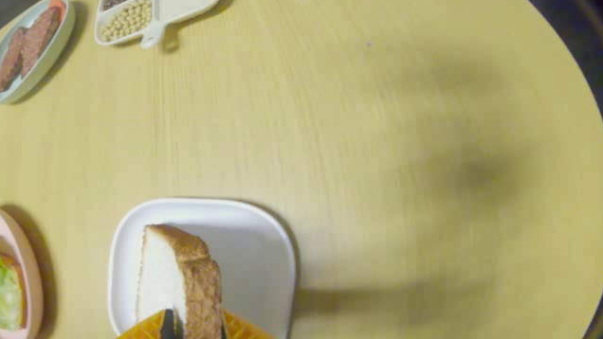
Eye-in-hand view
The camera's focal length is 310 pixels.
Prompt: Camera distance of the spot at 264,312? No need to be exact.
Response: It's roughly 19 centimetres from the lens.

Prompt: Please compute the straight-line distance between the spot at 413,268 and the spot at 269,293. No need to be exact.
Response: 10 centimetres

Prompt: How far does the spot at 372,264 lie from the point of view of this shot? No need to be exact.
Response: 19 centimetres, roughly.

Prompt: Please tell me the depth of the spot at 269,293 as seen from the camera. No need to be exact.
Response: Roughly 19 centimetres from the viewpoint.

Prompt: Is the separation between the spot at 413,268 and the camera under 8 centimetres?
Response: no

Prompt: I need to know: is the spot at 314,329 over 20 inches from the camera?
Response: no

